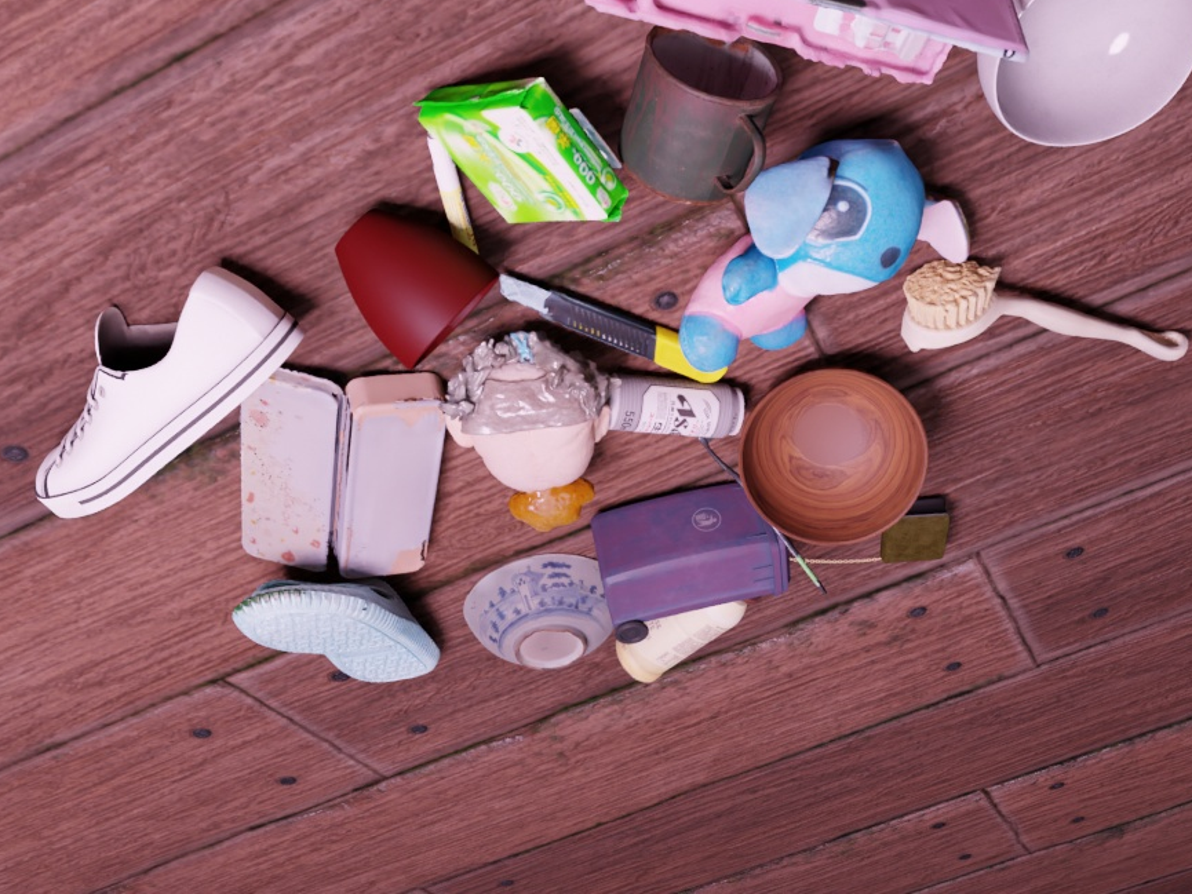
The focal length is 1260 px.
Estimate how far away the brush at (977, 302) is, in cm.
97.4
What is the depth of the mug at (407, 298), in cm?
83.8
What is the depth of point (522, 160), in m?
0.75
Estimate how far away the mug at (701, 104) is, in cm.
75.8
